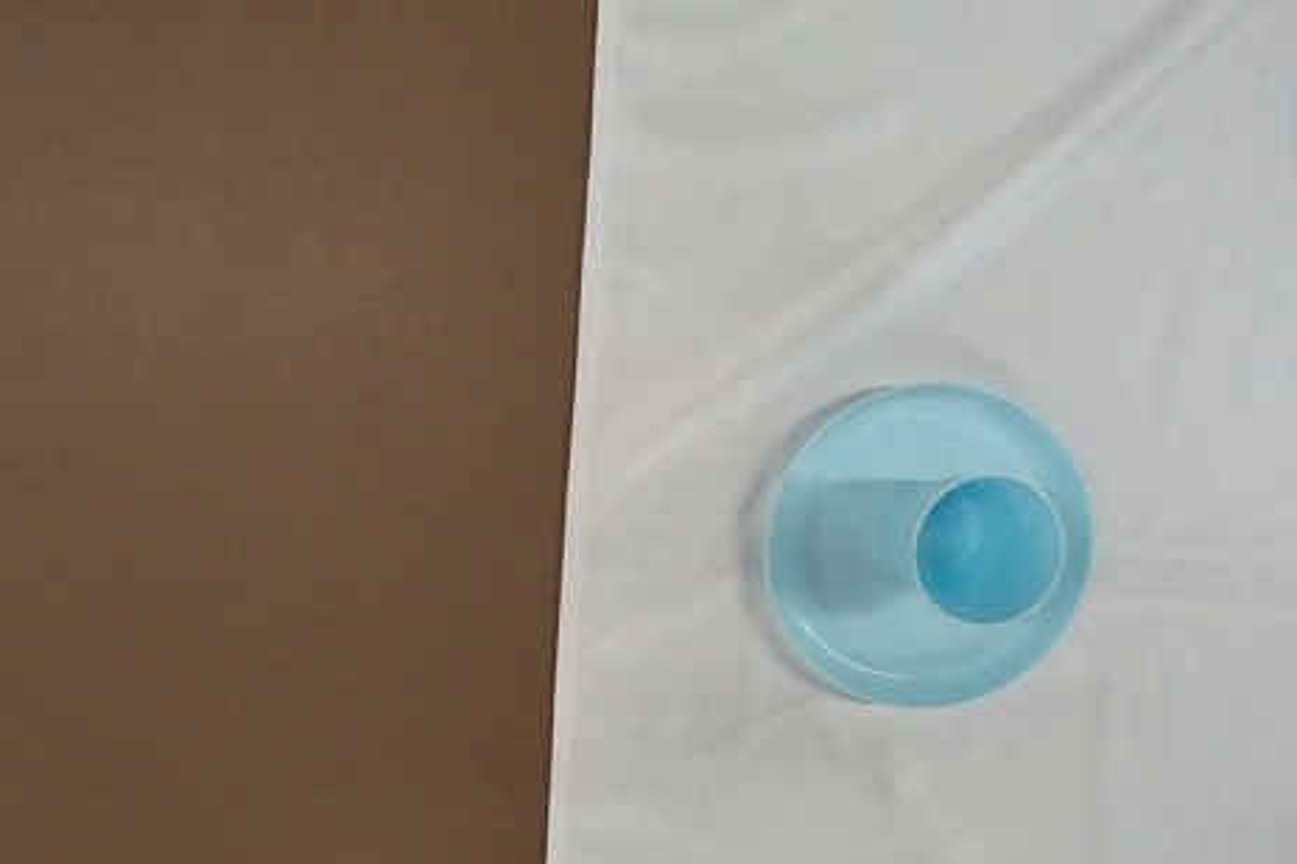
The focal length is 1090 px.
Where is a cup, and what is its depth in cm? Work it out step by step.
Location: (990, 555)
Opposite edges: (820, 550), (1066, 550)
Size in the image = 1066 - 820 = 246 px
Actual size ≈ 12.9 cm
Depth = focal length · actual size / size in the image = 1090 · 12.9 / 246 = 57.2 cm
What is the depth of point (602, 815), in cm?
64.9
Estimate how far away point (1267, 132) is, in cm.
58.9
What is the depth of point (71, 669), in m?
0.638
